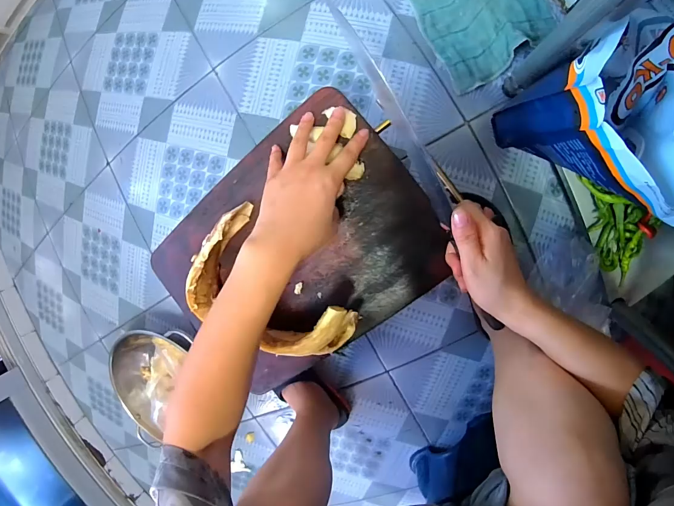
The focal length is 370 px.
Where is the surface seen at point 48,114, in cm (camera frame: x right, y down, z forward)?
(-71.5, -34.0, 67.3)

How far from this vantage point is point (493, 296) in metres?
0.32

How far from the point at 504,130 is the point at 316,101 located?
23.5cm

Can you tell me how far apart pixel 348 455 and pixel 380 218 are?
0.54m

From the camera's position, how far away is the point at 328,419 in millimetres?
599

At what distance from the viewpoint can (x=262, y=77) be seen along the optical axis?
56.3 centimetres

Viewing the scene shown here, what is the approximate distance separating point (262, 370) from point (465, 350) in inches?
13.43

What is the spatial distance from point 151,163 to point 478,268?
0.61m

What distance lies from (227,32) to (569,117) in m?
0.56

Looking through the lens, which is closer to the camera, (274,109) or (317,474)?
(317,474)

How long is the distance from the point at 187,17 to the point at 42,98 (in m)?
0.48

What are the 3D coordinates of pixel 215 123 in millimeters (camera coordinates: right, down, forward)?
(-210, -224, 598)

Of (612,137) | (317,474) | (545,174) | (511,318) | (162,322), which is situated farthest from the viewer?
(162,322)

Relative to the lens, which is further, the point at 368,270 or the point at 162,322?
the point at 162,322

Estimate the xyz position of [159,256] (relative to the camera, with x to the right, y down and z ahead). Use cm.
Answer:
(-24.7, 0.7, 48.0)

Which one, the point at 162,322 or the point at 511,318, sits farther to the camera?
the point at 162,322

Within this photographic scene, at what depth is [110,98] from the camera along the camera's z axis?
0.62 metres

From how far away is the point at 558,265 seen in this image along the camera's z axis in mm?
517

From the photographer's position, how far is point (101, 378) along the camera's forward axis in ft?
2.65

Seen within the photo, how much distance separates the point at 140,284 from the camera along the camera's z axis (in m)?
0.71

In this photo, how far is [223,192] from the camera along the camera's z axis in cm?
45.0

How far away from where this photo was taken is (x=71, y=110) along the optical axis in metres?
0.65

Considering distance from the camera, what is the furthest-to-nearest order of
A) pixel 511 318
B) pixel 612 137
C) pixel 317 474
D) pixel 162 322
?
1. pixel 162 322
2. pixel 317 474
3. pixel 511 318
4. pixel 612 137
